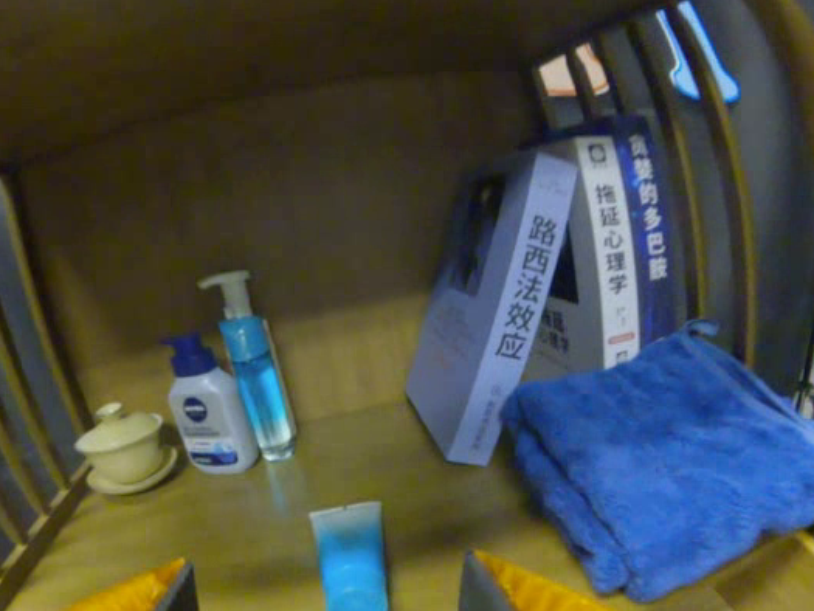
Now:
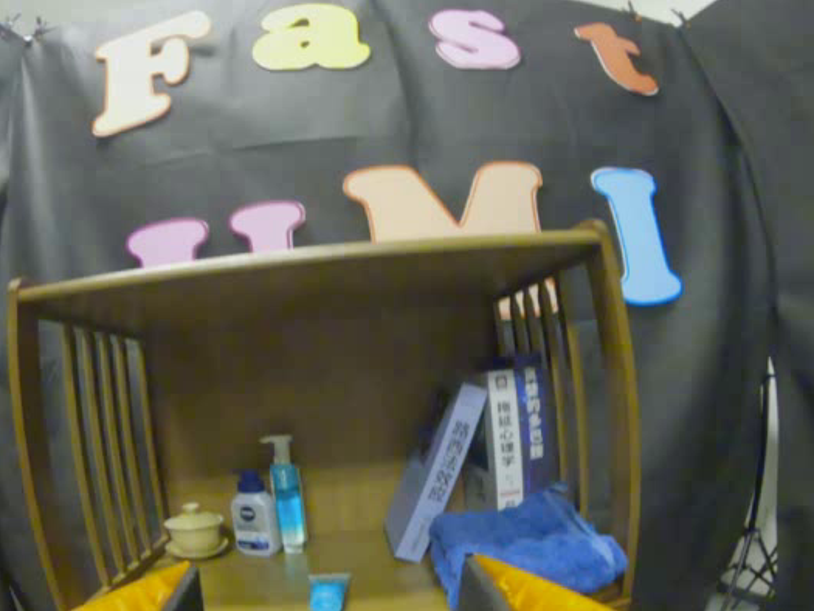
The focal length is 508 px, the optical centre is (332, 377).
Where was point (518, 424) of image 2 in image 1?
[629, 222]
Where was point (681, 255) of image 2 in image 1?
[728, 55]
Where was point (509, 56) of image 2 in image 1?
out of view
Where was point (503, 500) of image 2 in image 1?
[611, 350]
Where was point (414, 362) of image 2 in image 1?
[425, 146]
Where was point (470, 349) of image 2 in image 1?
[508, 129]
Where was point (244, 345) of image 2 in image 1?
[155, 148]
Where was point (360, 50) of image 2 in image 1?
out of view
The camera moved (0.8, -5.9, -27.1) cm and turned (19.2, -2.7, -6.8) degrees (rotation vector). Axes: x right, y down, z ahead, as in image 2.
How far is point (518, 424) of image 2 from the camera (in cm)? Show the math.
Same point in image 1: (629, 222)
Lens distortion: too large to triangulate
Depth by eye ≈ 58.0 cm
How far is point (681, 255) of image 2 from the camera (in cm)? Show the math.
Same point in image 1: (728, 55)
Lens distortion: too large to triangulate
Depth by eye ≈ 85.0 cm
